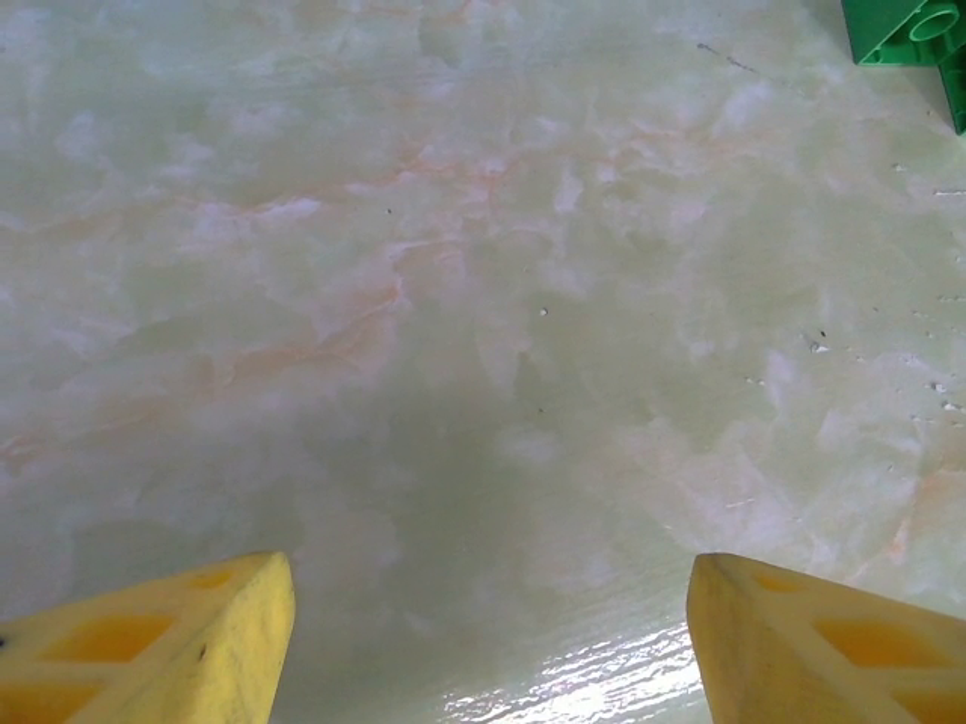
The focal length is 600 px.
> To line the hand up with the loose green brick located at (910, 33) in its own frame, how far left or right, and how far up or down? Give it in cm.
13.9 cm to the right, then 7.2 cm up
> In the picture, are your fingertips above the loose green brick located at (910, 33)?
no
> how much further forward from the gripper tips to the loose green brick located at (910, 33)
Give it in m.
0.160 m
